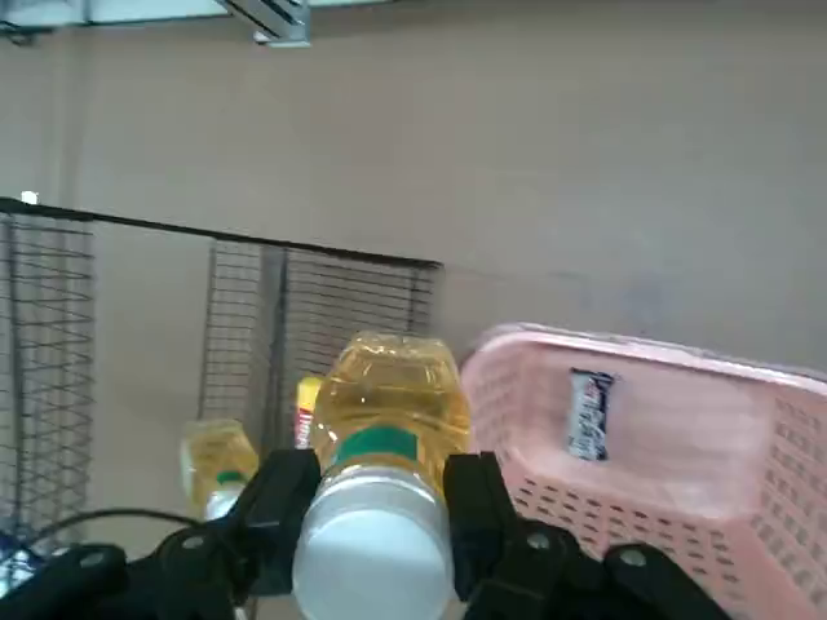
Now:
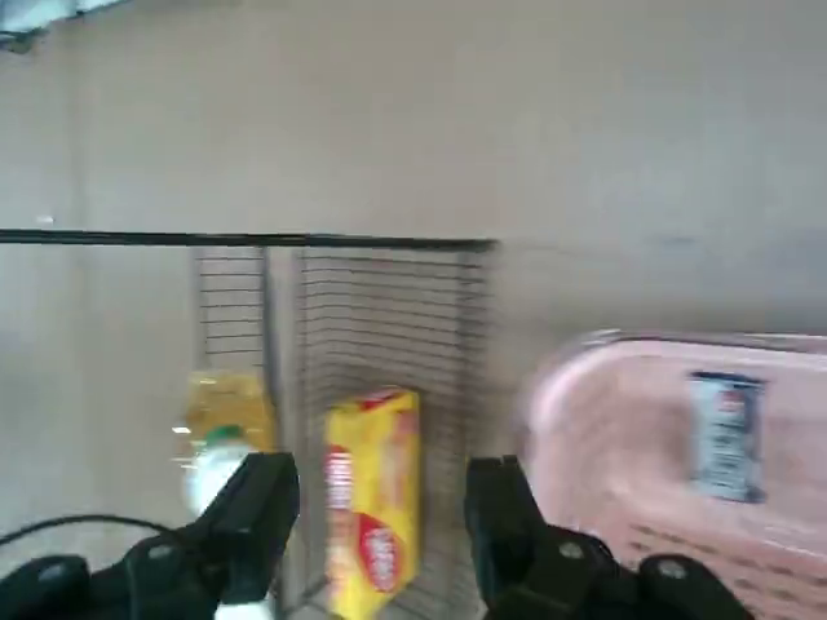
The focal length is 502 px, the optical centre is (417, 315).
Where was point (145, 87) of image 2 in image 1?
[151, 98]
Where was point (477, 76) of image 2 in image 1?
[438, 139]
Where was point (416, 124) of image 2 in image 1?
[388, 167]
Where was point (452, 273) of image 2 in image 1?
[406, 284]
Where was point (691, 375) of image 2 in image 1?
[568, 369]
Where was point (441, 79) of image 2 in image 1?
[410, 136]
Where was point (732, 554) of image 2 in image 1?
[587, 498]
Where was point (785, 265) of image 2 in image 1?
[632, 299]
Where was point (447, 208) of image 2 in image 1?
[406, 234]
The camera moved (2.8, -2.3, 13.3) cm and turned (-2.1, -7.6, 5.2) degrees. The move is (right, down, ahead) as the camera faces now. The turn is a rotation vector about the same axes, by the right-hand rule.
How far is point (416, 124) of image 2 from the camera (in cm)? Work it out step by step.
Match in image 1: (388, 167)
Lens distortion: small
Corrected for the turn = (388, 167) rotated by (2.1, 7.6, -5.2) degrees = (440, 147)
Shift in x = 440 - 416 = 24 px
Pixels from centre = 440 - 417 = 23 px
Depth = (focal length * move right - pixels from centre * move ahead) / shift = (502 * 2.8 - 23 * 13.3) / 24 = (1405.6 - 305.9) / 24 = 1099.7 / 24 = 45.8 cm
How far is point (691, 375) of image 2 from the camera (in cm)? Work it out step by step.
Match in image 1: (568, 369)
Lens distortion: small
Corrected for the turn = (568, 369) rotated by (2.1, 7.6, -5.2) degrees = (647, 335)
Shift in x = 647 - 691 = -44 px
Pixels from centre = 647 - 417 = 230 px
Depth = (focal length * move right - pixels from centre * move ahead) / shift = (502 * 2.8 - 230 * 13.3) / (-44) = (1405.6 - 3059) / (-44) = -1653.4 / (-44) = 37.6 cm
